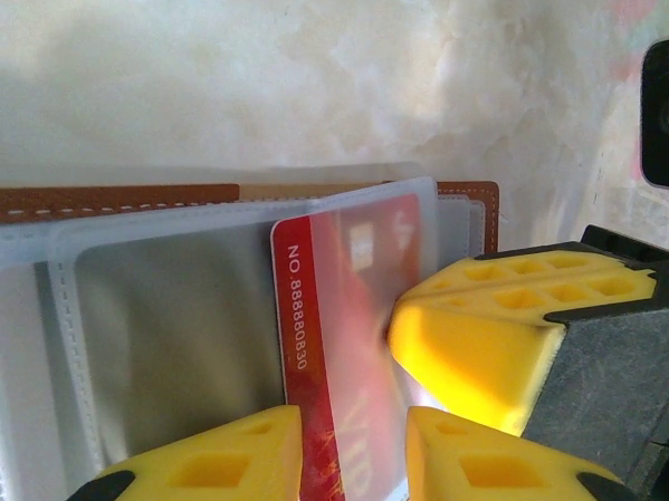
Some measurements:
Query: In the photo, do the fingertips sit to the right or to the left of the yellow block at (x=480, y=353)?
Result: left
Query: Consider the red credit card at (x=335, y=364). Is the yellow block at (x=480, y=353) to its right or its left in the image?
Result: right
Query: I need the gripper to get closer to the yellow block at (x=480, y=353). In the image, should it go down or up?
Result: up
